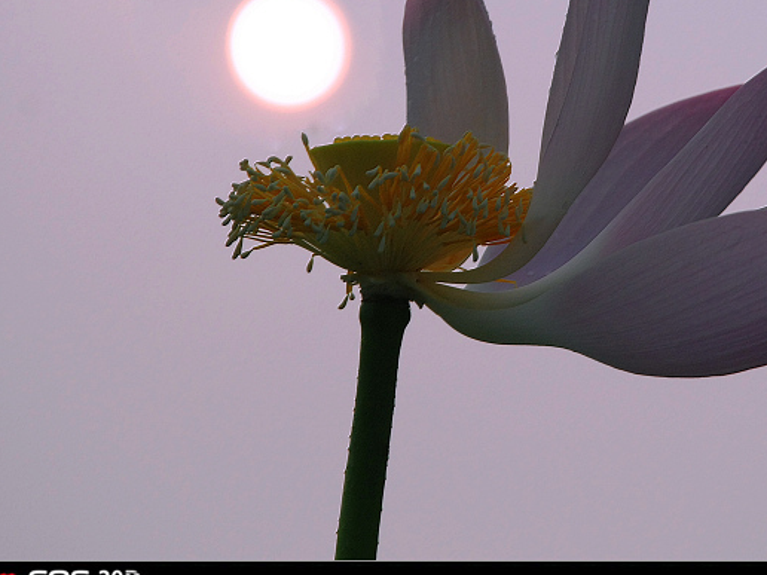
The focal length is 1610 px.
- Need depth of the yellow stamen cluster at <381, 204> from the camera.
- Close to 14.4 inches.
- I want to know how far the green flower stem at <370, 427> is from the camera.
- It's roughly 12.7 inches from the lens.
